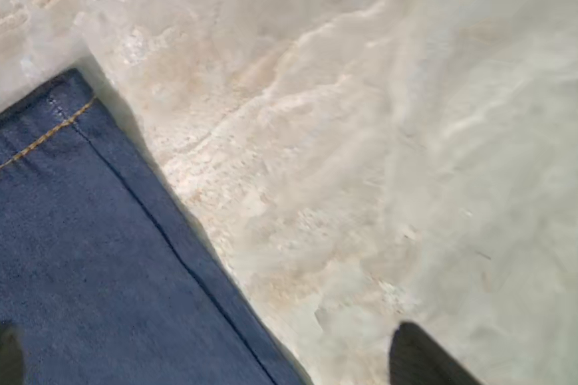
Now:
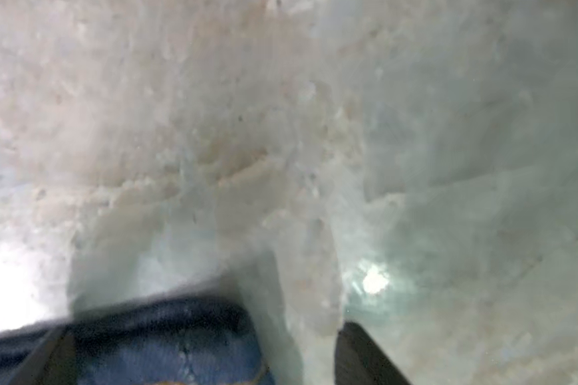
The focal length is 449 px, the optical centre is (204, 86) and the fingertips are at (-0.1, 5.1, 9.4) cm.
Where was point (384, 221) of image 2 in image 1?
[133, 5]
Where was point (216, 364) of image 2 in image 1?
[68, 98]
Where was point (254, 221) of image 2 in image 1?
[70, 23]
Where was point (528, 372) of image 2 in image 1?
[251, 74]
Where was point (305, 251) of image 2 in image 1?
[103, 34]
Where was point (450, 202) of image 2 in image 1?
out of view
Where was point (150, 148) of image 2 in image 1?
out of view
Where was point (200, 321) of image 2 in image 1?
[61, 87]
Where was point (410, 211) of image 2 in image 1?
out of view
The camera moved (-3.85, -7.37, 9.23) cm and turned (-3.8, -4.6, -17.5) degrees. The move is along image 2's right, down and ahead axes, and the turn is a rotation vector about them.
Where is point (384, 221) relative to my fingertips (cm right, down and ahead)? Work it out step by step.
Same point in image 1: (133, 5)
Lens distortion: small
With the camera's turn undone = (133, 5) rotated by (3.8, 4.6, 17.5) degrees = (201, -37)
Parallax in y = -37 - 221 = -258 px
Pixels from centre = -37 - 86 = -123 px
Depth = (focal length * move down - pixels from centre * move ahead) / parallax = (449 * (-7.37) - (-123) * 9.23) / (-258) = (-3309.13 - (-1135.29)) / (-258) = -2173.84 / (-258) = 8.4 cm
Right of the camera = (x - centre x) * depth / focal length = (384 - 204) * 8.4 / 449 = 3.4 cm
Down from the camera = (y - centre y) * depth / focal length = (221 - 86) * 8.4 / 449 = 2.5 cm
Offset = (right, down, depth) - fingertips = (3.4, 2.5, 8.4) - (-0.1, 5.1, 9.4) = (3.5, -2.6, -1.0) cm
If I closed now, would that point be between the fingertips? no
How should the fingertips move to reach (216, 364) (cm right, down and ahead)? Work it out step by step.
Same point in image 1: (68, 98)
Lens distortion: small
With the camera's turn undone = (68, 98) rotated by (3.8, 4.6, 17.5) degrees = (113, 33)
Parallax in y = 33 - 364 = -331 px
Pixels from centre = 33 - 86 = -53 px
Depth = (focal length * move down - pixels from centre * move ahead) / parallax = (449 * (-7.37) - (-53) * 9.23) / (-331) = (-3309.13 - (-489.19)) / (-331) = -2819.94 / (-331) = 8.5 cm
Right of the camera ~ 0.2 cm
Down from the camera ~ 4.9 cm
Offset = (right, down, depth) - fingertips = (0.2, 4.9, 8.5) - (-0.1, 5.1, 9.4) = (0.3, -0.2, -0.9) cm
If I closed now, would that point be between the fingertips? yes
